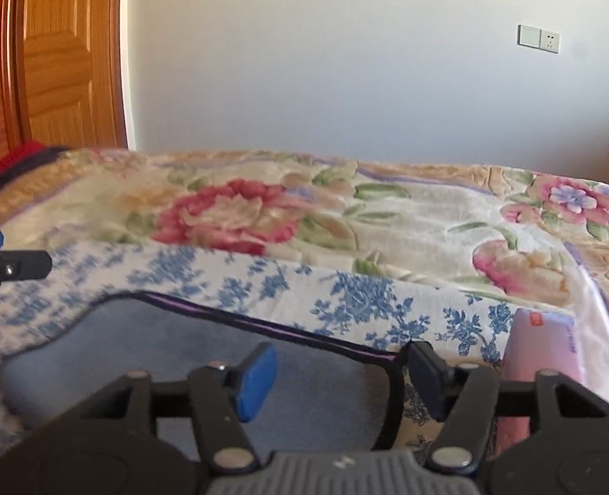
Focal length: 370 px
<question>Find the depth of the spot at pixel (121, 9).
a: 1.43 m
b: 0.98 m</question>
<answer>a</answer>
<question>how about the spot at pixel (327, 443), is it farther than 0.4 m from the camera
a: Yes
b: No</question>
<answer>b</answer>
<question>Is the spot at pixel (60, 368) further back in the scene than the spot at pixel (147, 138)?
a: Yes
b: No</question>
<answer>b</answer>
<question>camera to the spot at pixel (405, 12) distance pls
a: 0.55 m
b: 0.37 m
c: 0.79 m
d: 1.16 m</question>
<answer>d</answer>
